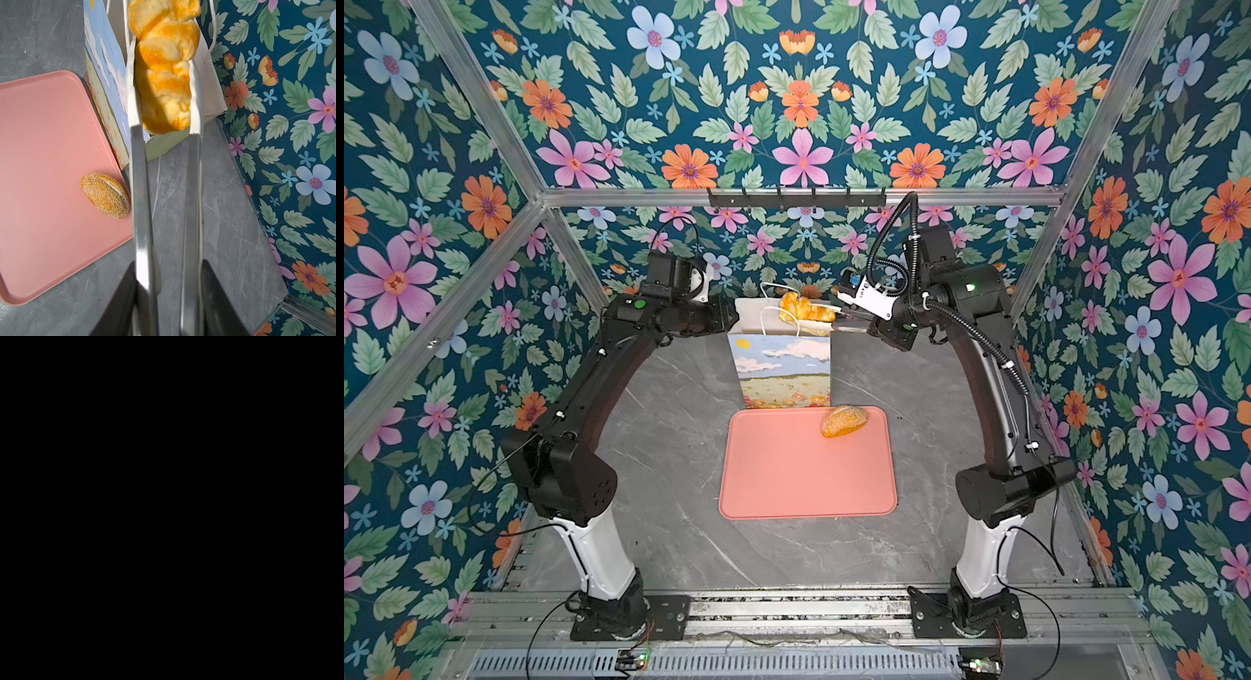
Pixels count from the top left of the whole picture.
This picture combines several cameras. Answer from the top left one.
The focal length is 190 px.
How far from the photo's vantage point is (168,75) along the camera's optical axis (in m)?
0.115

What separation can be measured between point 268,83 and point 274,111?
2.39 inches

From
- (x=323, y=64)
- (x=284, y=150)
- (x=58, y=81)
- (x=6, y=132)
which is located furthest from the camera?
(x=284, y=150)

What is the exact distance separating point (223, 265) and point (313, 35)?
506mm

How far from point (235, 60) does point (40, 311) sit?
2.162 feet

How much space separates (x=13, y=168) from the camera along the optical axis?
1.211 ft

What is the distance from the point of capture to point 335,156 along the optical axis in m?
0.365

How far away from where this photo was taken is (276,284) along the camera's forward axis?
55.7cm

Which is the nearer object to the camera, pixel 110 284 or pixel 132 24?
pixel 132 24

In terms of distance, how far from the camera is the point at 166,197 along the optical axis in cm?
47.7

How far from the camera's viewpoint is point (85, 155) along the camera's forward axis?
418mm

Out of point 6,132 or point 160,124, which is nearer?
point 160,124

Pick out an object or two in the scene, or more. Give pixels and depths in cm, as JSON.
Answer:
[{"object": "pink tray", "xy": [17, 174], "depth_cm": 37.0}, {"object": "glazed lattice-topped pastry", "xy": [165, 73], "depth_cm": 11.5}]

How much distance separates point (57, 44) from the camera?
43.1 cm

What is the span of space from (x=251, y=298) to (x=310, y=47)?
568 mm

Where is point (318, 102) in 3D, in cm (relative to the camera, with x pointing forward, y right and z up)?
(35.8, 28.7, 11.7)

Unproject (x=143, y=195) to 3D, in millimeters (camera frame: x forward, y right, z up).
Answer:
(81, -10, -11)

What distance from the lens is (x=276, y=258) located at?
0.584m
